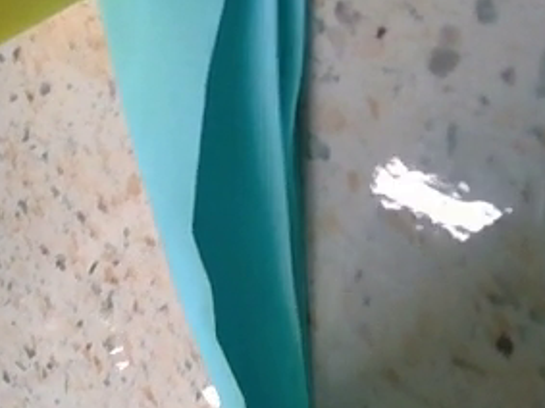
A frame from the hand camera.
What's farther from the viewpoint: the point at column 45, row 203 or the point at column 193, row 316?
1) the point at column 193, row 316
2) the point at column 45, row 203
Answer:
2
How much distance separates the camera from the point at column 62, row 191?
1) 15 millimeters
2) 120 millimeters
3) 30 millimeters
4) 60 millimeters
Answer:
2
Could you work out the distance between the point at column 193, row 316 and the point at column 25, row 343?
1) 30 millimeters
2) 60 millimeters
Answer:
2
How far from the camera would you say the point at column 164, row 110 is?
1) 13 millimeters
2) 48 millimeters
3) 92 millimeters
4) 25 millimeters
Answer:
3
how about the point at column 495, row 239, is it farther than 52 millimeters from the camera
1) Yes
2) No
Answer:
1
